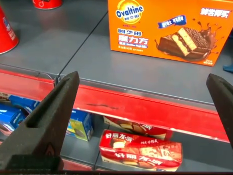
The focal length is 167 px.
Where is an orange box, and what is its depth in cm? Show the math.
Position in the image: (174, 26)
Edge pixels: (109, 28), (232, 28)
Size in the image = 232 − 109 = 123 px
Real size ≈ 17.9 cm
Distance = focal length × real size / size in the image = 167 × 17.9 / 123 = 24.3 cm
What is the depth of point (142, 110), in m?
0.243
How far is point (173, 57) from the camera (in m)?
0.280
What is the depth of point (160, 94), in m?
0.233
